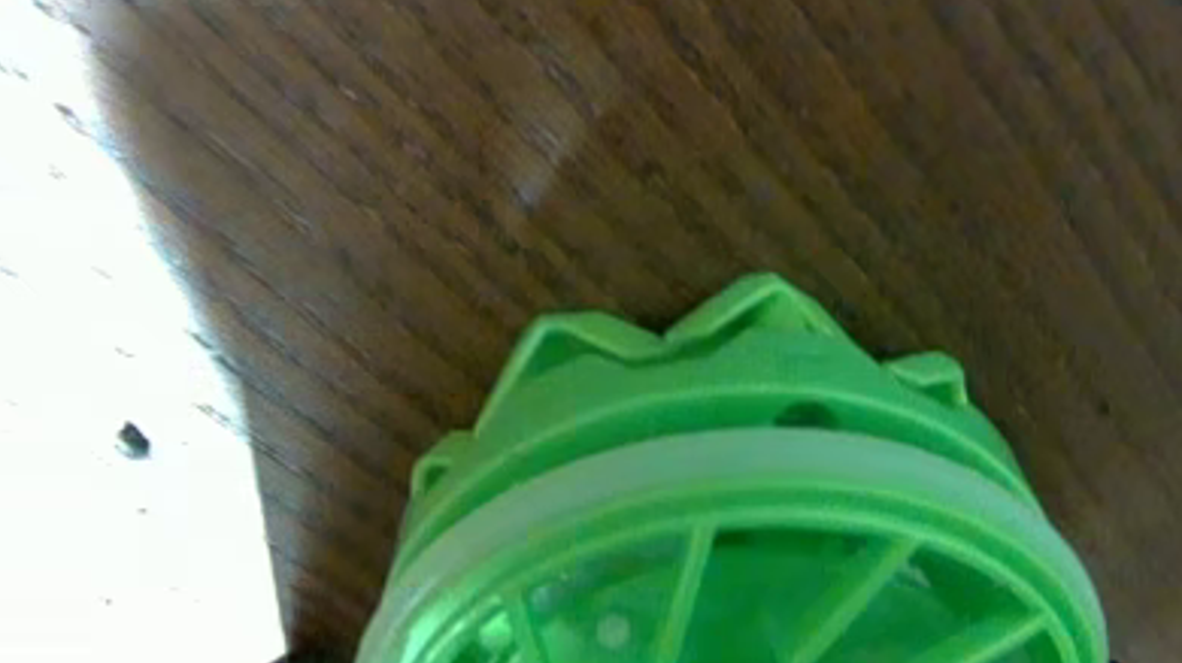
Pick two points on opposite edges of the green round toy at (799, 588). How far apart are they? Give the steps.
Actual size ≈ 4.4 cm
Opposite edges: (390, 585), (1093, 591)
Apparent size = √((1093 − 390)² + (591 − 585)²) = 703 px
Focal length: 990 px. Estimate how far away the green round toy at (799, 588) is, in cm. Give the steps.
Depth = focal length × actual size / apparent size = 990 × 4.4 / 703 = 6.2 cm
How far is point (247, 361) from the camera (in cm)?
7.5
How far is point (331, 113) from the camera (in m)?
0.065
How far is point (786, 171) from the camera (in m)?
0.069
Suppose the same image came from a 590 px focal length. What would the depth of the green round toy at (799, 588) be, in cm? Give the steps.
Depth = focal length × actual size / apparent size = 590 × 4.4 / 703 = 3.7 cm
